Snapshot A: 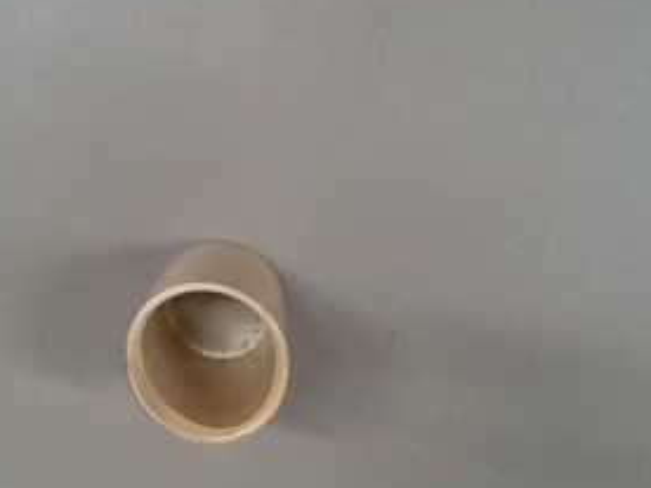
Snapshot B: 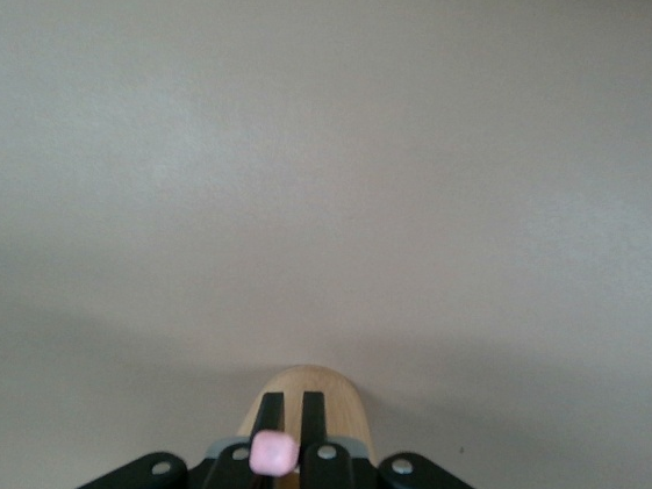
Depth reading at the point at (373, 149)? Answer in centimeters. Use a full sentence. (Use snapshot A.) The z-distance from the camera to the point at (373, 149) is 54.8 cm.
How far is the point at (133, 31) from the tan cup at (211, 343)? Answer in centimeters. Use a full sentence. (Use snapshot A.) Taking depth into account, the point at (133, 31) and the tan cup at (211, 343) are 19.1 cm apart.
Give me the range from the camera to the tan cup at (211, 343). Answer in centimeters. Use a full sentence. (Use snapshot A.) The tan cup at (211, 343) appears at a camera distance of 55.3 cm.
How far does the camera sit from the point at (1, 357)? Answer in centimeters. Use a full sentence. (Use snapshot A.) The point at (1, 357) appears at a camera distance of 56.1 cm.
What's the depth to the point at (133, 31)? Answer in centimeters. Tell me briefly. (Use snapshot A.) The point at (133, 31) sits 52.7 cm from the camera.
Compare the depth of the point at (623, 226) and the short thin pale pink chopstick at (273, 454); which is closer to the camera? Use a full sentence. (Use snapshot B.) Of the point at (623, 226) and the short thin pale pink chopstick at (273, 454), the shallower in depth is the short thin pale pink chopstick at (273, 454).
